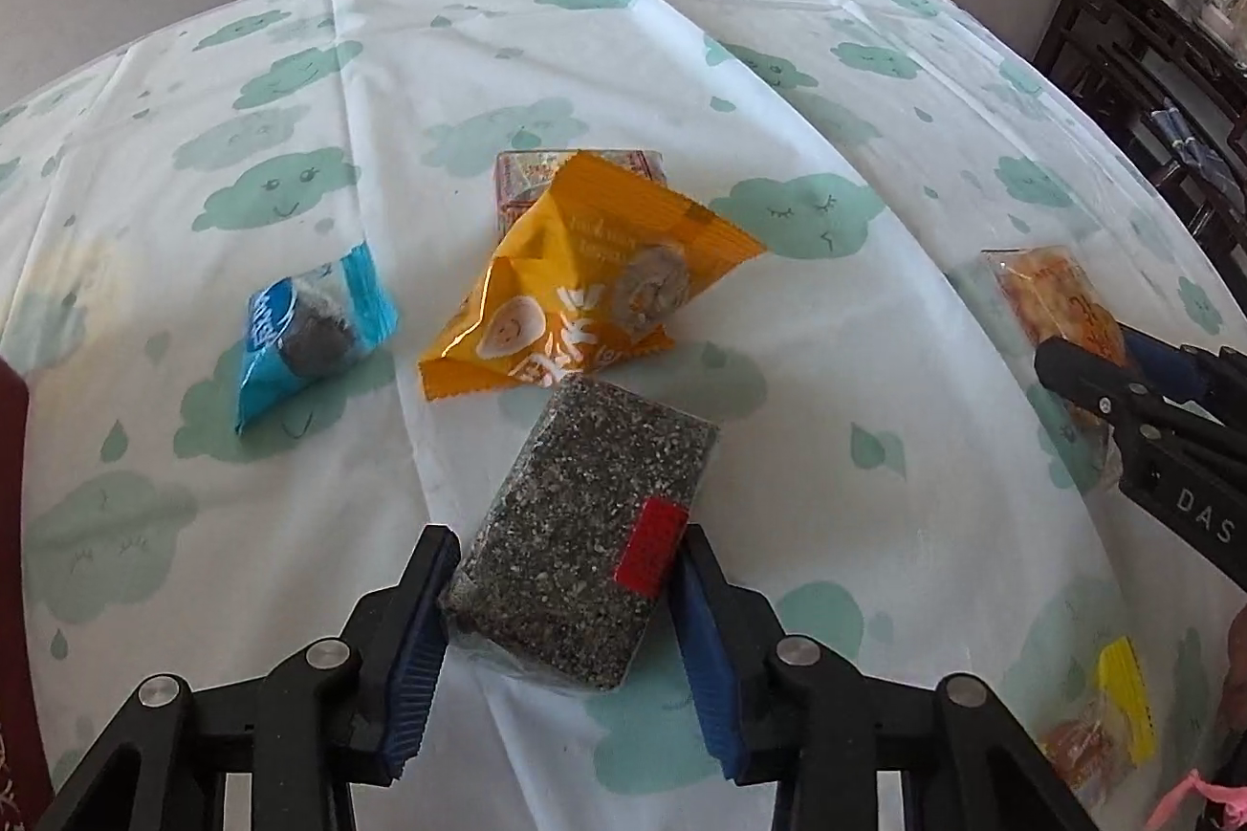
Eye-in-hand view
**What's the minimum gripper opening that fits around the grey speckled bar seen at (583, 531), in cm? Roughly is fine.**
3 centimetres

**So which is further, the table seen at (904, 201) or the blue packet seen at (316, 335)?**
The table

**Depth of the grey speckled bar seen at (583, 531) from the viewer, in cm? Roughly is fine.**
11 centimetres

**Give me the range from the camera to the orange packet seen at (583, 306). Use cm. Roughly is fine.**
13 centimetres

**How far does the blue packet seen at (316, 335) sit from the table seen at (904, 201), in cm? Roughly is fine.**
22 centimetres

